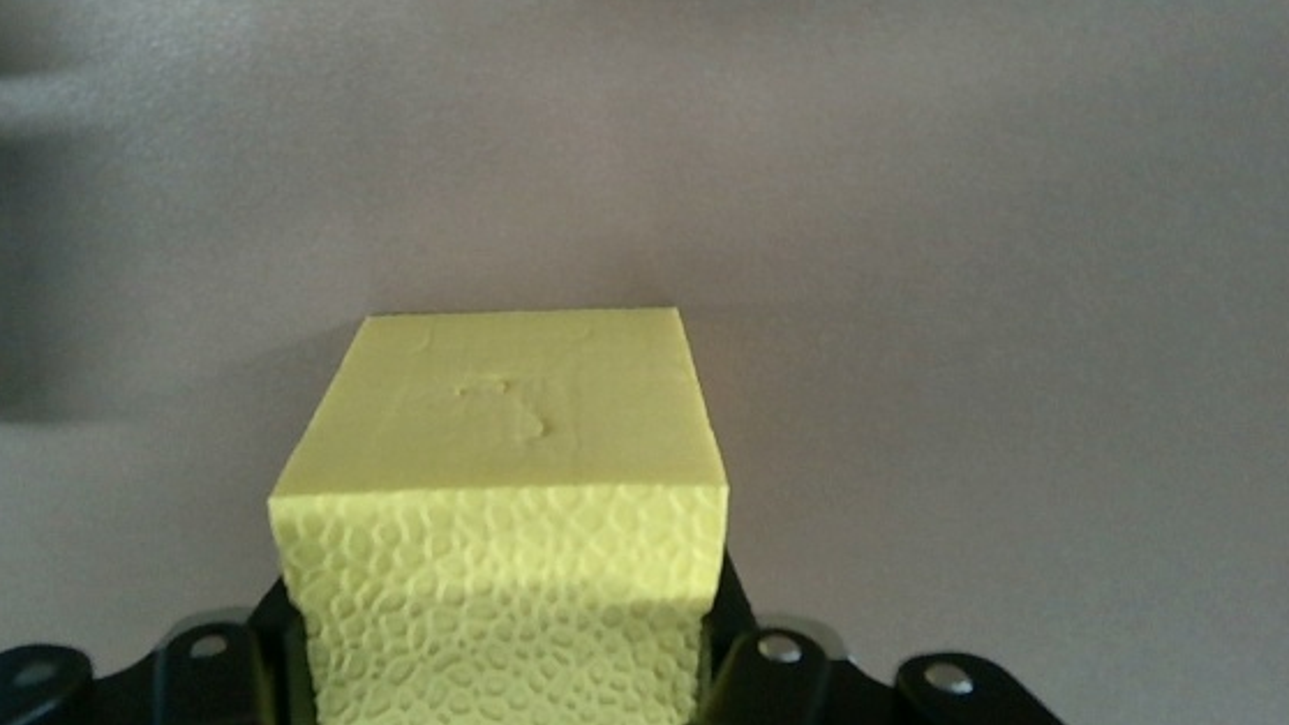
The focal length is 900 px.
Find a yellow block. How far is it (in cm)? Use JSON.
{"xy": [497, 506], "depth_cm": 11.9}
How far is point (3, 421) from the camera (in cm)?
18.3
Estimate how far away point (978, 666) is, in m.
0.107
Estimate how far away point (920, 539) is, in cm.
19.0
